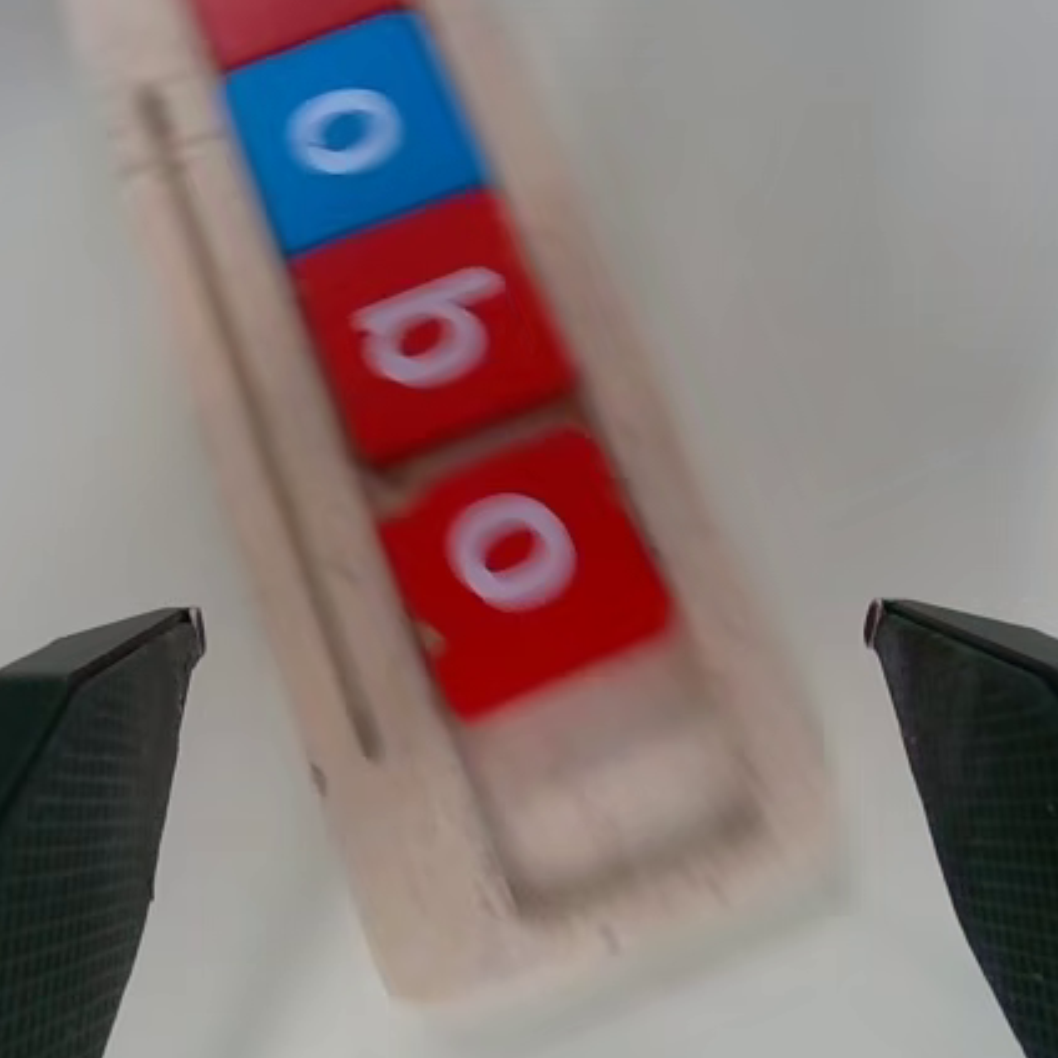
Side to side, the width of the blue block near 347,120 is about 1 inch.
